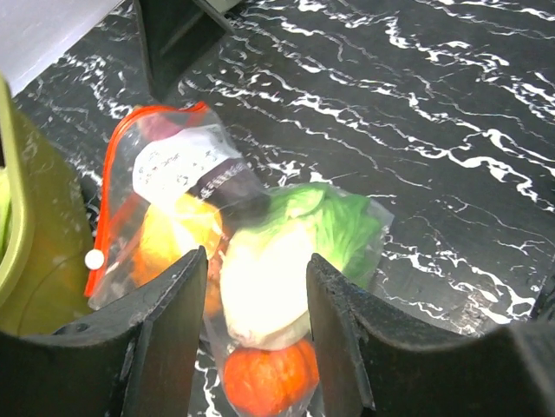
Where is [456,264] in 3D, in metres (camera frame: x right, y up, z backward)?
(0.176, -0.055, -0.375)

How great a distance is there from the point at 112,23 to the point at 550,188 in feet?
2.129

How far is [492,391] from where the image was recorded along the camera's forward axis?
0.036 meters

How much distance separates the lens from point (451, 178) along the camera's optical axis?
0.417 metres

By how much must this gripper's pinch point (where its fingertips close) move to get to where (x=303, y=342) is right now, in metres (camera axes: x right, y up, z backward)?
(0.028, -0.079, -0.128)

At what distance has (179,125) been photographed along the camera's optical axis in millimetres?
307

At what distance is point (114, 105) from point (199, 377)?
377 millimetres

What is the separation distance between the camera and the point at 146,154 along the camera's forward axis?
0.918ft

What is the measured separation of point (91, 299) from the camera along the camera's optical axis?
0.320m

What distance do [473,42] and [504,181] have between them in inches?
8.32

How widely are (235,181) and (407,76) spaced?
1.049ft

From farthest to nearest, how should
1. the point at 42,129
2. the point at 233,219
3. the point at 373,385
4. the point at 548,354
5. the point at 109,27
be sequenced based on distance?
the point at 109,27 > the point at 42,129 > the point at 233,219 > the point at 373,385 > the point at 548,354

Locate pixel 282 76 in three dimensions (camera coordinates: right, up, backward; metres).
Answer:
(0.006, 0.177, -0.507)

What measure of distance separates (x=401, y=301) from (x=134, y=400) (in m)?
0.333

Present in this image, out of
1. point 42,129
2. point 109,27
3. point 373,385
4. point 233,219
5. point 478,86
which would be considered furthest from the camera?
point 109,27

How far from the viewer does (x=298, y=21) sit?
55.3 cm

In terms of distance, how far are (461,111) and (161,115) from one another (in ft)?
1.148

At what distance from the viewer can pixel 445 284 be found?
36.8 centimetres

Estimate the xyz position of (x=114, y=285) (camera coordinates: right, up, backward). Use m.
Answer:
(-0.140, -0.066, -0.314)

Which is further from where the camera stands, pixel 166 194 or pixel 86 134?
pixel 86 134

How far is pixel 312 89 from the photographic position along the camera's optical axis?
492mm

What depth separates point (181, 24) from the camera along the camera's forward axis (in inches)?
9.41

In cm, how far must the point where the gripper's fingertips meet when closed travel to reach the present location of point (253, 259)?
12.6

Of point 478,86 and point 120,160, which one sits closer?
point 120,160

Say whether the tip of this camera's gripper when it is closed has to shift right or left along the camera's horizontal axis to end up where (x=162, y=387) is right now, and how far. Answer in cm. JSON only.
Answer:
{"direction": "left", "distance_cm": 1.8}

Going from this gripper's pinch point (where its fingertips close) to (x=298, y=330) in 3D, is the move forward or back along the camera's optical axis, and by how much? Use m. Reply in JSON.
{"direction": "forward", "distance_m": 0.116}
